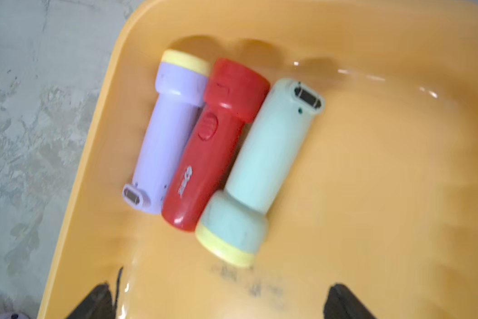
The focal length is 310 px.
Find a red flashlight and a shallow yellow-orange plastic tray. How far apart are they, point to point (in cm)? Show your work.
Red flashlight: at (235, 92), depth ≈ 21.7 cm
Shallow yellow-orange plastic tray: at (411, 211), depth ≈ 20.2 cm
Offset in the image plane ≈ 13.7 cm
Depth offset = 21.7 - 20.2 = 1.5 cm
Straight-line distance = √(offset in the image plane² + depth offset²) = √(13.7² + 1.5²) = 13.8 cm
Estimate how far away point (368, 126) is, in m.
0.219
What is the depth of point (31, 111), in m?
0.366
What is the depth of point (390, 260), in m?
0.202
